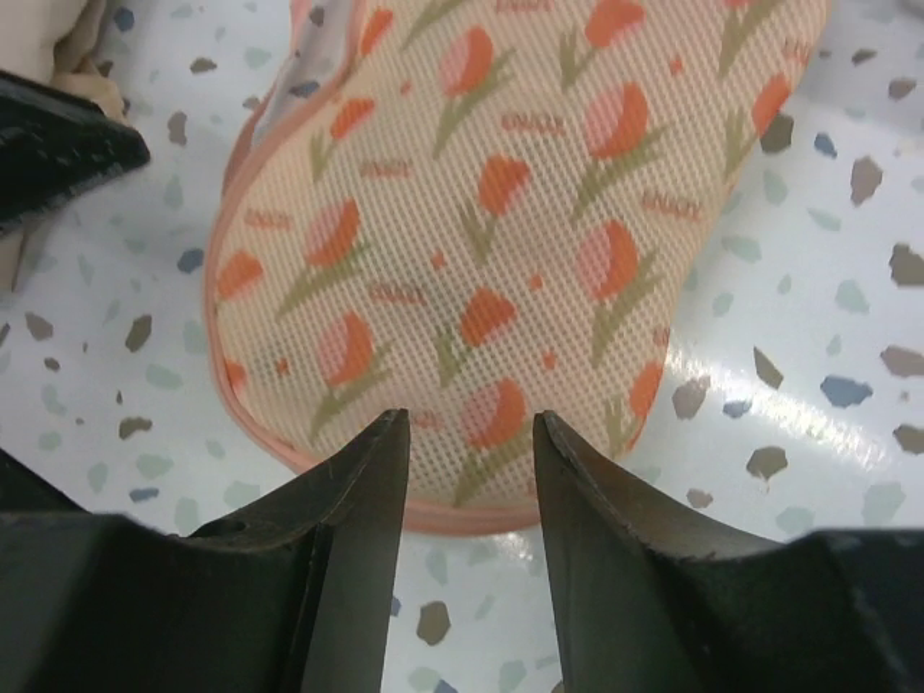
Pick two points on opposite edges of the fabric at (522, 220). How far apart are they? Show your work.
Real size ≈ 17.7 cm
Endpoints: (287, 114), (679, 291)
Size in pixels = √((679 − 287)² + (291 − 114)²) = 430 px
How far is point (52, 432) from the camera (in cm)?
28.9
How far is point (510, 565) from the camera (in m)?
0.242
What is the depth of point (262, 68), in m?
0.289
